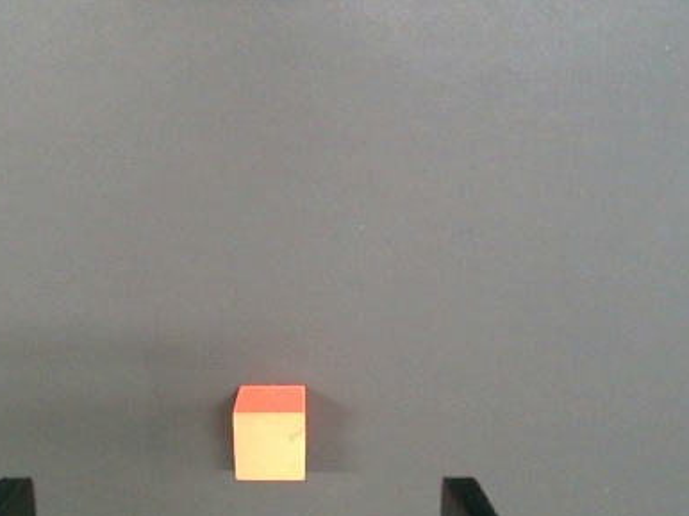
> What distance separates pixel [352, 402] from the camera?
Looks like 64.4 centimeters.
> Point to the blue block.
I can't tell, because I don't see any blue block.
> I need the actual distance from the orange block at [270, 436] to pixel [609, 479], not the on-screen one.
Straight line: 32.5 centimeters.
